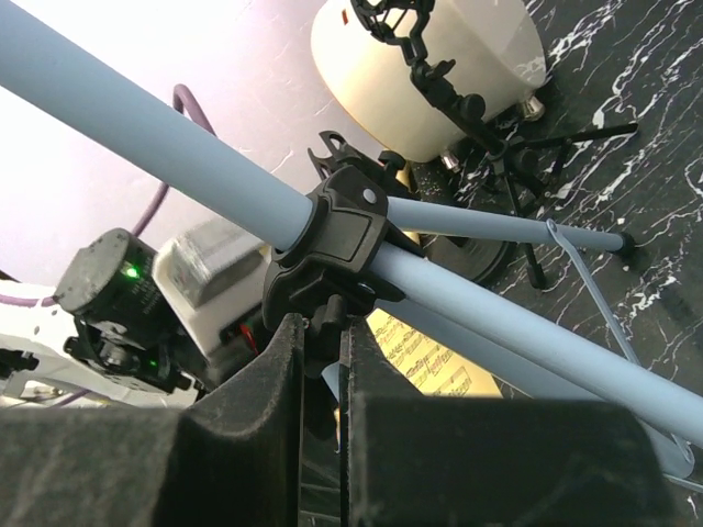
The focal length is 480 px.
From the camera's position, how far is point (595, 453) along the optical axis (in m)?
0.032

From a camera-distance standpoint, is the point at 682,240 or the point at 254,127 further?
the point at 254,127

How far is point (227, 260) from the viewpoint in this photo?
212mm

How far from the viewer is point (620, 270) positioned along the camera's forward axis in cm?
38.4

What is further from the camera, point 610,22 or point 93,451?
point 610,22

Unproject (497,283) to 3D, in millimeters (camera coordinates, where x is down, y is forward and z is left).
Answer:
(21, 488, -149)

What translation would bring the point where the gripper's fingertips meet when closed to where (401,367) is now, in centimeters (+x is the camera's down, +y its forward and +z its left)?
(9.9, 39.3, -6.4)

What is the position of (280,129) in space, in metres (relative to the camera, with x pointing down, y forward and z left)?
(-0.231, 0.819, 0.122)

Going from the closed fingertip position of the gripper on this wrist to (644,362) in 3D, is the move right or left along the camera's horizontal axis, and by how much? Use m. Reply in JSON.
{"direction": "right", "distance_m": 0.215}

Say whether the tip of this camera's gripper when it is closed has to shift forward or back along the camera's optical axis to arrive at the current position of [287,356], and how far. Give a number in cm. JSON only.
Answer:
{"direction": "back", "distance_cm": 4.6}

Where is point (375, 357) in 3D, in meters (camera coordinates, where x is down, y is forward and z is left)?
(0.021, 0.105, -0.005)

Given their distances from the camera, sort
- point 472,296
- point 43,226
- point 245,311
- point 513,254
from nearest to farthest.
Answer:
point 472,296 → point 245,311 → point 513,254 → point 43,226

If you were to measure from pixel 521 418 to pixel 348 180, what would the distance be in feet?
0.455

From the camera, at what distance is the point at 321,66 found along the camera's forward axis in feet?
1.788

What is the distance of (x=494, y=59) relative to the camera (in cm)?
48.0

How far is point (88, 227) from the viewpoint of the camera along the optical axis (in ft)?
2.627

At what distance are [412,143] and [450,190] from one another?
8.8 centimetres

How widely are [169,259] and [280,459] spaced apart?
173 millimetres

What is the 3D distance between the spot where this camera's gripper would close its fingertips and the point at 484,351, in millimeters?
72

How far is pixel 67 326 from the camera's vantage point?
0.370m

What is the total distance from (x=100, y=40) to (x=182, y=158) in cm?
72.5

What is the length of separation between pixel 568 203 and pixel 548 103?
0.543 ft

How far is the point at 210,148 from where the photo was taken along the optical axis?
0.134 metres

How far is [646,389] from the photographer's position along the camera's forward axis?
0.157 m

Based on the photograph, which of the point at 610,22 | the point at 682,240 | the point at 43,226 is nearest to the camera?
the point at 682,240

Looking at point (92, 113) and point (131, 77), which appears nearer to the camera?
point (92, 113)

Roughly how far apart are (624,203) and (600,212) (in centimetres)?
2.1
